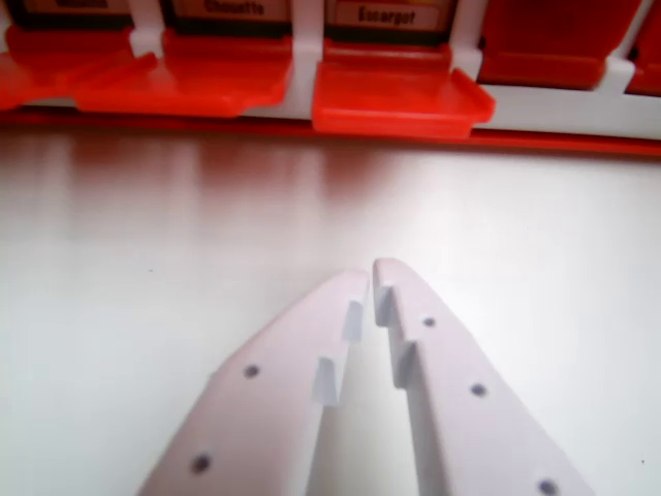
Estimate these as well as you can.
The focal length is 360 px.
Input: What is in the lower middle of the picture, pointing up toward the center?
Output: Two pale gripper fingers
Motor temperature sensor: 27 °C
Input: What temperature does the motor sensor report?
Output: 27 °C
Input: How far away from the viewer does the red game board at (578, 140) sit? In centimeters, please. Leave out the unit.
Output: 8.6
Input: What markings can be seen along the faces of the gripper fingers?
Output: Small dark round holes
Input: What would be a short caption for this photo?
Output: Gripper facing a red board game
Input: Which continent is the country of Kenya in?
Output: Africa
